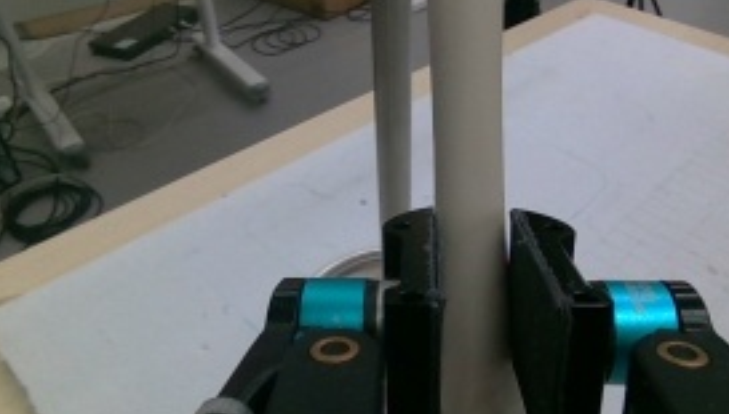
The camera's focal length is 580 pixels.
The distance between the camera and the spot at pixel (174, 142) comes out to 176 cm.
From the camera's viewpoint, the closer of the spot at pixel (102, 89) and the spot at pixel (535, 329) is the spot at pixel (535, 329).
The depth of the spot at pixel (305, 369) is 7 cm.
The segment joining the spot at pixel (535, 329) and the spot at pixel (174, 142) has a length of 178 cm.
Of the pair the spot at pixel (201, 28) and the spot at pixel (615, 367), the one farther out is the spot at pixel (201, 28).
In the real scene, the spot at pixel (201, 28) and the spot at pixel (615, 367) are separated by 219 cm, point to point.
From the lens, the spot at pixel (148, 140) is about 177 cm away.
